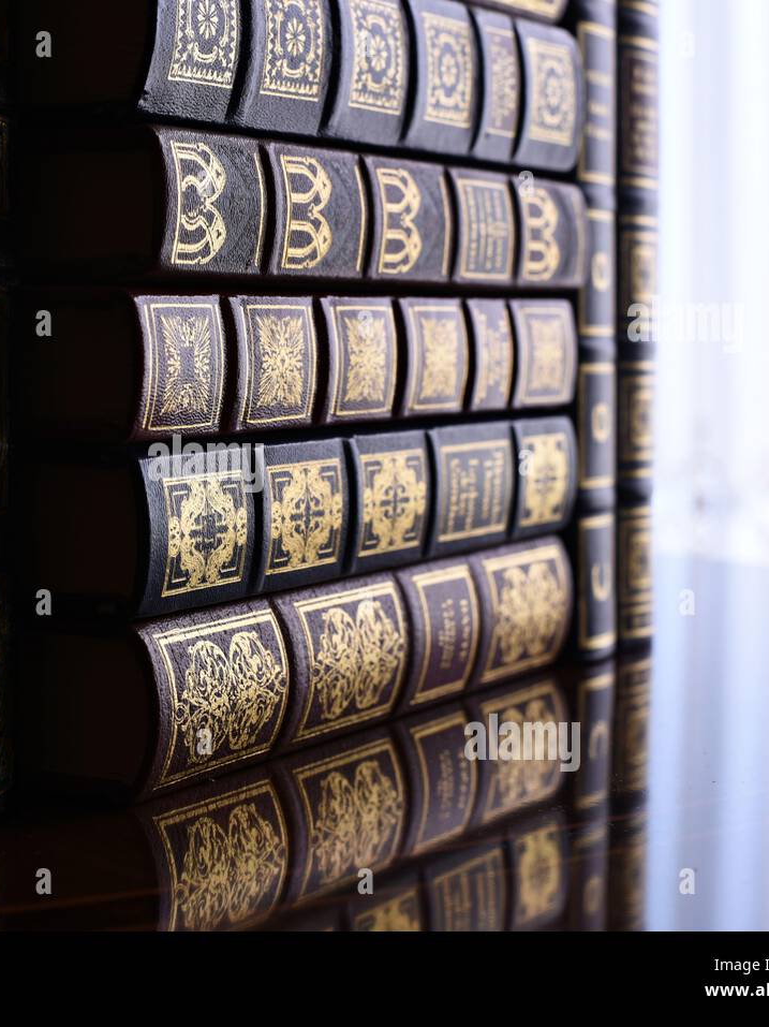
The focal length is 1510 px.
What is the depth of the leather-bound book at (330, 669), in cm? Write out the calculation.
Edges: (26, 720), (571, 620)
Actual size ≈ 14.0 cm
Size in pixels = √((571 − 26)² + (720 − 620)²) = 554 px
Distance = focal length × actual size / size in pixels = 1510 × 14.0 / 554 = 38.2 cm
